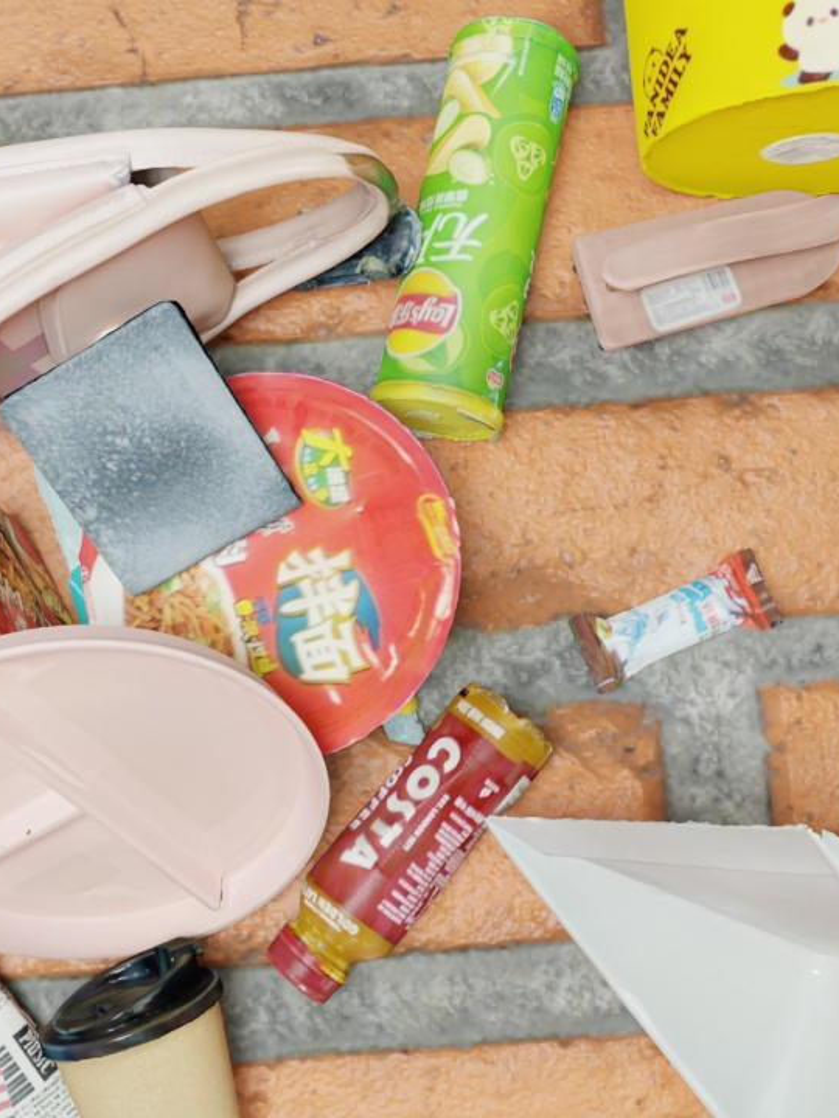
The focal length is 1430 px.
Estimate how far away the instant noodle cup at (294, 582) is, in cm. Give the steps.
Opposite edges: (87, 534), (412, 712)
True span across the line of sight ≈ 18.9 cm
Span in the image = √((412 − 87)² + (712 − 534)²) = 371 px
Distance from the camera = focal length × true span ÷ span in the image = 1430 × 18.9 ÷ 371 = 72.8 cm
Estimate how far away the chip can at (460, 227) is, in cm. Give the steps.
Opposite edges: (520, 16), (427, 438)
True span across the line of sight ≈ 22.9 cm
Span in the image = √((520 − 427)² + (438 − 16)²) = 432 px
Distance from the camera = focal length × true span ÷ span in the image = 1430 × 22.9 ÷ 432 = 75.8 cm
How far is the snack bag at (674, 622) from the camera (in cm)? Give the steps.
Opposite edges: (582, 658), (766, 585)
True span across the line of sight ≈ 10.4 cm
Span in the image = √((766 − 582)² + (658 − 585)²) = 198 px
Distance from the camera = focal length × true span ÷ span in the image = 1430 × 10.4 ÷ 198 = 75.1 cm
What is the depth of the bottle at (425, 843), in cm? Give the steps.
Opposite edges: (514, 713), (290, 982)
True span across the line of sight ≈ 17.7 cm
Span in the image = √((514 − 290)² + (982 − 713)²) = 350 px
Distance from the camera = focal length × true span ÷ span in the image = 1430 × 17.7 ÷ 350 = 72.3 cm
